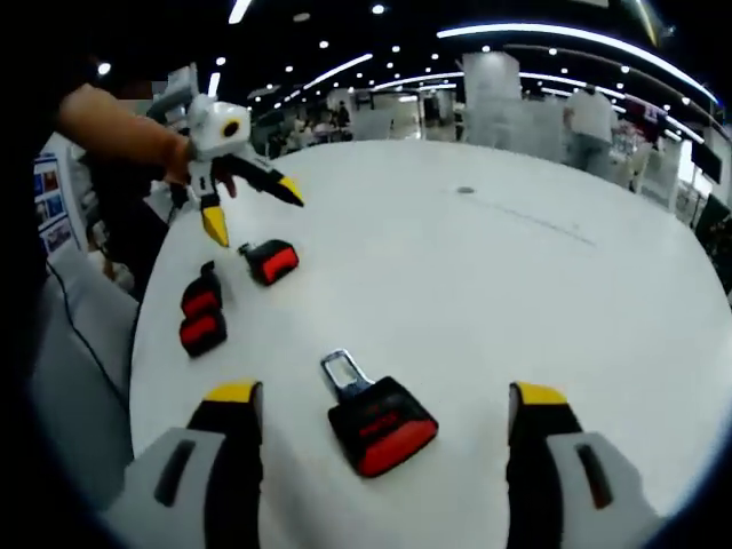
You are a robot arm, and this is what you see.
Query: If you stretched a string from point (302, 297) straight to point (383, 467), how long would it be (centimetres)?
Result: 18.0
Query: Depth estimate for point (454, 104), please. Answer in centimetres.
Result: 406.3
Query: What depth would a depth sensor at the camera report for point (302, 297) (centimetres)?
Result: 23.8
